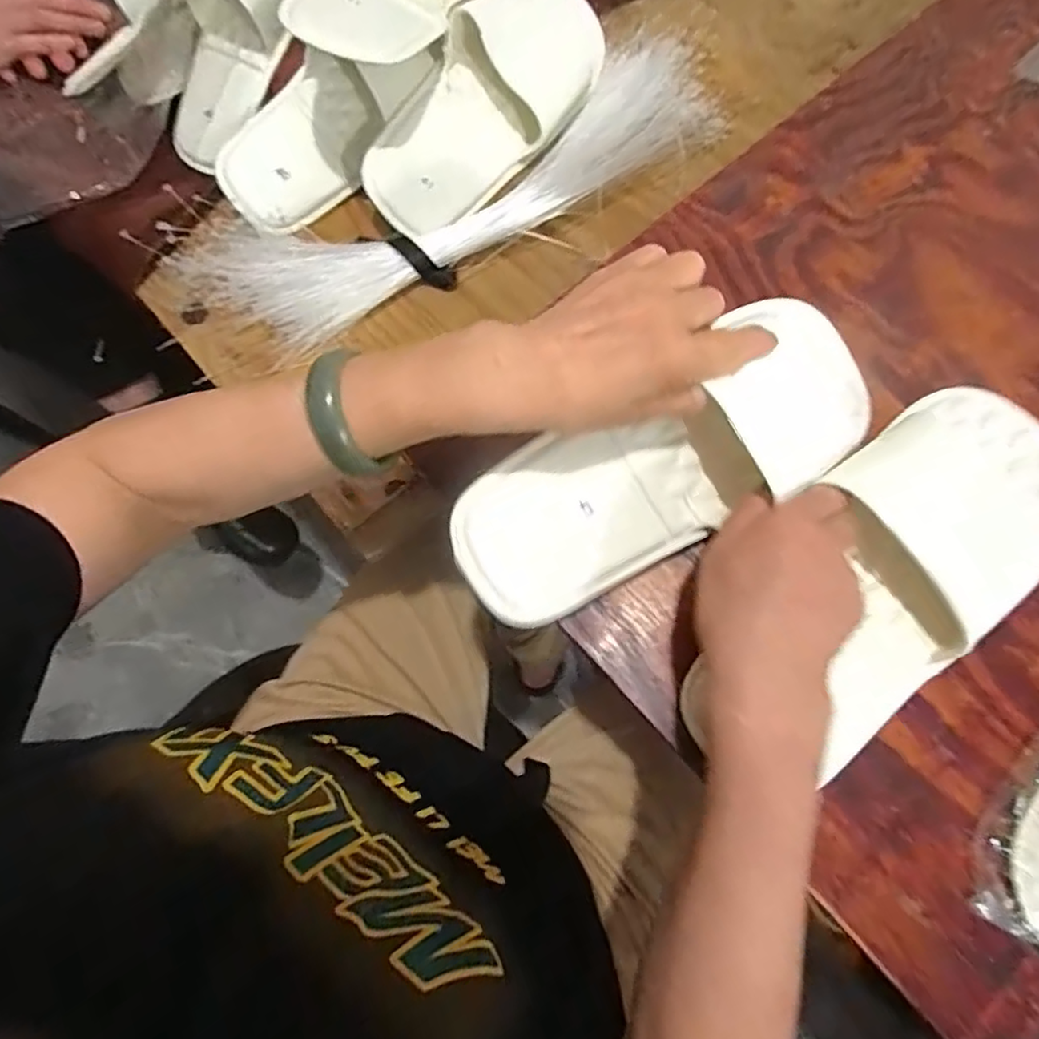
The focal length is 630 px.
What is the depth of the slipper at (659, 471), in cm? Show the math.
Opposite edges: (472, 591), (849, 348)
Actual size across the line of sight ≈ 25.2 cm
Size in the image = √((849 - 472)² + (591 - 348)²) = 449 px
Distance = focal length × actual size / size in the image = 630 × 25.2 / 449 = 35.4 cm
